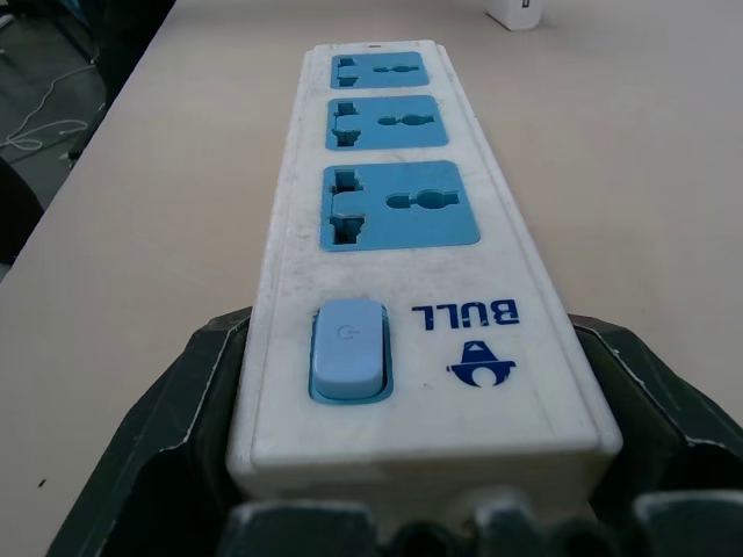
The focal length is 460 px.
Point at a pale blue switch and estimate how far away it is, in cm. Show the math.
Pixel: (347, 349)
Edge pixels: (349, 298), (349, 402)
Span in the image = 402 - 298 = 104 px
True span ~ 1.6 cm
Distance from the camera = focal length * true span / span in the image = 460 * 1.6 / 104 = 7.1 cm
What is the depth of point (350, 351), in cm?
6.8
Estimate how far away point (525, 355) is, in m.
0.07
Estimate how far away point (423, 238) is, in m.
0.09
